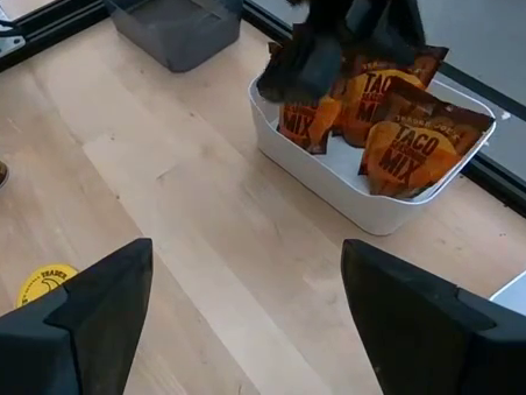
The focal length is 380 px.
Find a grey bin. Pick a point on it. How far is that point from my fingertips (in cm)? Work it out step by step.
Where the fingertips would meet: pixel (247, 250), depth ~ 10.9 cm
Grey bin: pixel (184, 6), depth ~ 59.0 cm
Forward = object depth - fingertip depth = 59.0 - 10.9 = 48.1 cm
Right of the fingertips ~ -5.3 cm
Down from the fingertips ~ -30.1 cm
Straight-line distance = sqrt(forward**2 + right**2 + down**2) = sqrt(48.1**2 + (-5.3)**2 + (-30.1)**2) = 57.0 cm
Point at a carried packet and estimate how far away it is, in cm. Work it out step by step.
Pixel: (427, 132)
Opposite edges: (371, 130), (454, 165)
Size in pixels = sqrt((454 - 371)**2 + (165 - 130)**2) = 90 px
Actual size ~ 7.3 cm
Depth = focal length * actual size / size in pixels = 380 * 7.3 / 90 = 30.8 cm
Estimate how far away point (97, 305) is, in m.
0.067
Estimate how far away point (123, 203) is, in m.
0.410
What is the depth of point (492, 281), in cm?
32.9
